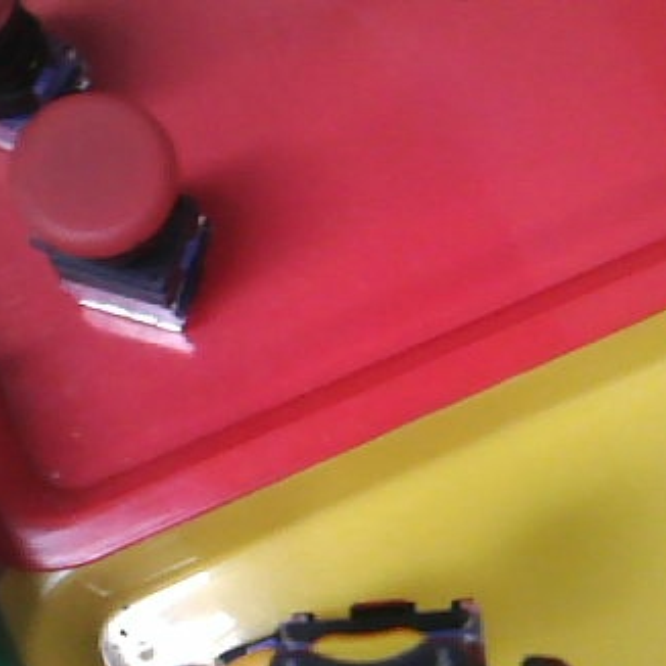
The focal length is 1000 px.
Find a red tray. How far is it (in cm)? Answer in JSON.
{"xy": [417, 172], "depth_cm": 31.6}
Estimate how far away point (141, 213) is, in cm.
23.2
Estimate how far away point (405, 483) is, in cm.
30.3
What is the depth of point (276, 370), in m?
0.304
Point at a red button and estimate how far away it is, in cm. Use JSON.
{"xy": [94, 168], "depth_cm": 23.2}
